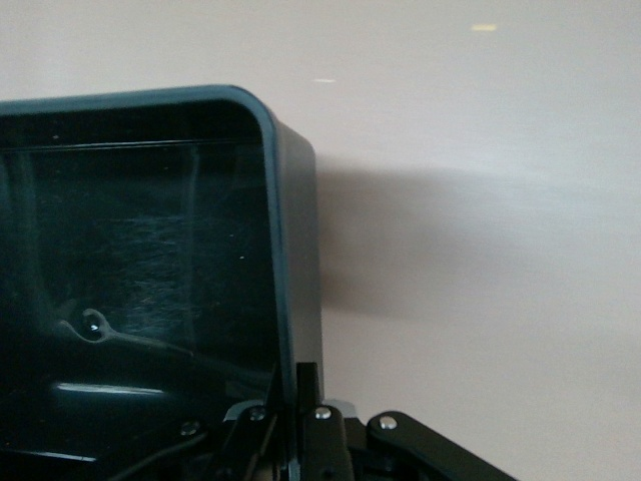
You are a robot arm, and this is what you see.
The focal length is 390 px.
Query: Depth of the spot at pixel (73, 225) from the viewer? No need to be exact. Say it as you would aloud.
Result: two hundred nineteen millimetres
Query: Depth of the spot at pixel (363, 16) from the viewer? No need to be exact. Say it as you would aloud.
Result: two hundred seventy-four millimetres
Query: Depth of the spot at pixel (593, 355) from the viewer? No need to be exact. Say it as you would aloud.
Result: two hundred sixty-eight millimetres
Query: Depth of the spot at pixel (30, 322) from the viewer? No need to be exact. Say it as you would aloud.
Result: two hundred thirty-one millimetres
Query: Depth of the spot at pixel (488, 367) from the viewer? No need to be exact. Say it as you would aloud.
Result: two hundred eighty-seven millimetres
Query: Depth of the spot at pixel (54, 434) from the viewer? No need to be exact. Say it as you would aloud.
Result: two hundred twenty-four millimetres
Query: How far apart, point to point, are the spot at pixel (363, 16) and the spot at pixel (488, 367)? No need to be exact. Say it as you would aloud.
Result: two hundred seventy-one millimetres
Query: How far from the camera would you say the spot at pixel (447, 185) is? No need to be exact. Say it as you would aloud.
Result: two hundred seventy-six millimetres
